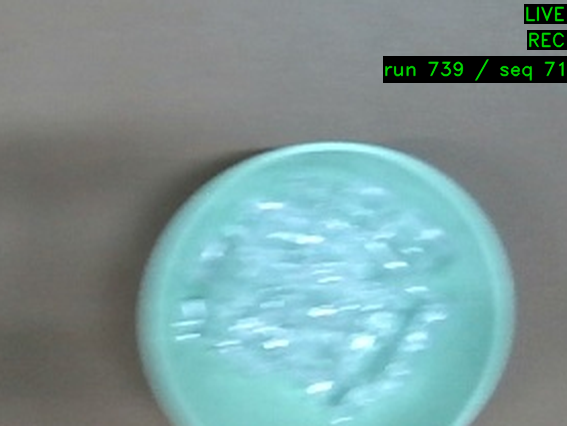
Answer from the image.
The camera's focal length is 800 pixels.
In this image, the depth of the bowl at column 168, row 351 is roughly 303 mm.
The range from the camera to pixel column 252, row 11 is 326 mm.
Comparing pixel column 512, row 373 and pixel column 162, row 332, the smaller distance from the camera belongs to pixel column 162, row 332.
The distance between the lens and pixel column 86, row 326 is 341 mm.
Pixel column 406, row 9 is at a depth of 332 mm.
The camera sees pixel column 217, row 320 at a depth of 319 mm.
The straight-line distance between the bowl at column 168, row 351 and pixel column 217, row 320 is 25 mm.
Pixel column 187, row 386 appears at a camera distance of 307 mm.
